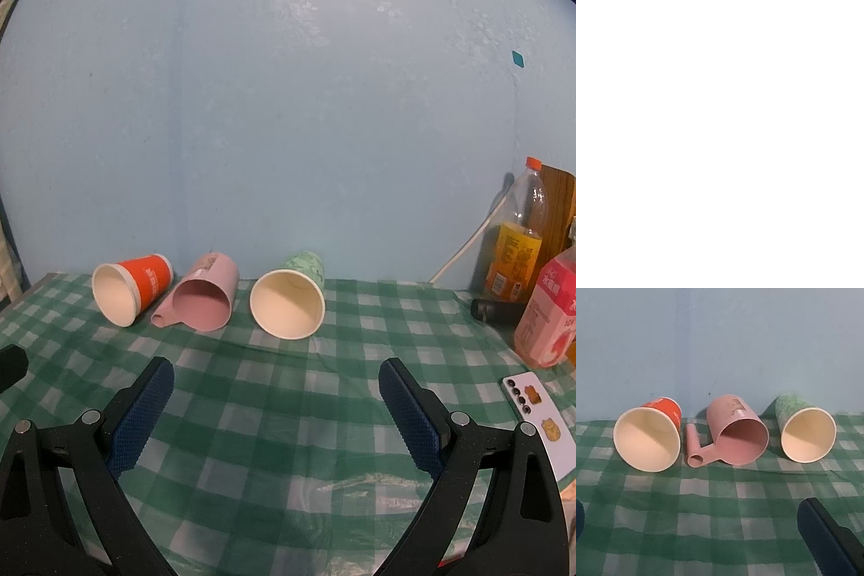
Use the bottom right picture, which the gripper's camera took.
the green checked table near (691, 539) depth value: 10in.
the red paper cup near (650, 437)_width: 3in.
depth reading for the red paper cup near (650, 437): 14in.
